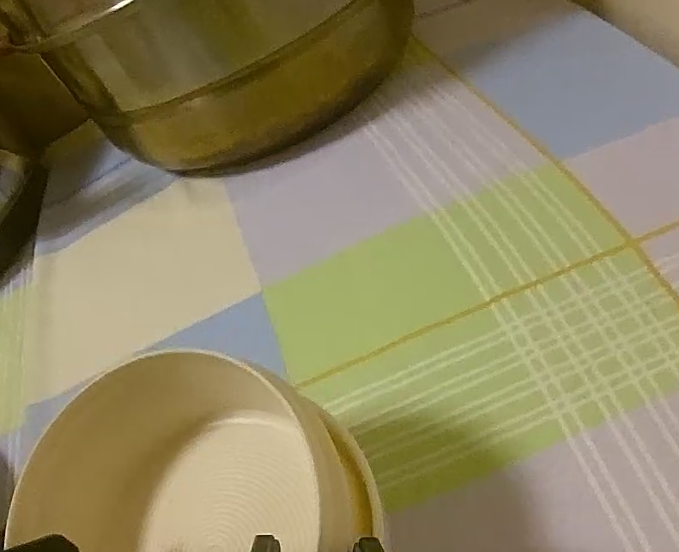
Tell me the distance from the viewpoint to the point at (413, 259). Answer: approximately 324mm
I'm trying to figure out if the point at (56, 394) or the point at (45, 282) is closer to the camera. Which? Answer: the point at (56, 394)
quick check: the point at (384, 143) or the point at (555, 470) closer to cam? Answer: the point at (555, 470)
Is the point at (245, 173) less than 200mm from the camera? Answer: no
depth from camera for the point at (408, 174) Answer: approximately 368mm
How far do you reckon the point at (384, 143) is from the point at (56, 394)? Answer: approximately 255mm
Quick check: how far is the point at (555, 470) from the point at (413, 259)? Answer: approximately 134mm
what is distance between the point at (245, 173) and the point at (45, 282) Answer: approximately 173mm
